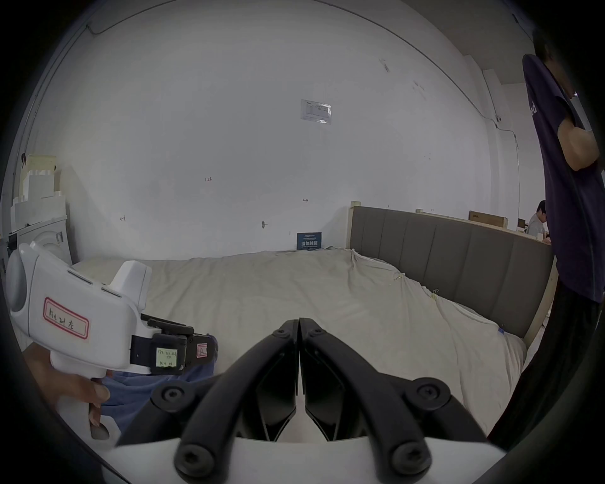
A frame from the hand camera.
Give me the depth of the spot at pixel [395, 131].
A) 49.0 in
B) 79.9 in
A) 49.0 in
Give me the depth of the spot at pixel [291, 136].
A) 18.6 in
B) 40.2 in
B) 40.2 in
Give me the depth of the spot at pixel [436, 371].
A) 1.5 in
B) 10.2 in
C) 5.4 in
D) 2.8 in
B) 10.2 in
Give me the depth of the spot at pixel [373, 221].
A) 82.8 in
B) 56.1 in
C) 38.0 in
C) 38.0 in
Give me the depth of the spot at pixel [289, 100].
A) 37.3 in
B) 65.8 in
A) 37.3 in
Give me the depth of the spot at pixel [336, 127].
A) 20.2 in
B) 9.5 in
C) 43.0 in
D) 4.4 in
C) 43.0 in
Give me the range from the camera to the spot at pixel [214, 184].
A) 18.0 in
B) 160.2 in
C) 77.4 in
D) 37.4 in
D) 37.4 in
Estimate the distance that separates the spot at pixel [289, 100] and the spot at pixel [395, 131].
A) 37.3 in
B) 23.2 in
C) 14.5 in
A) 37.3 in
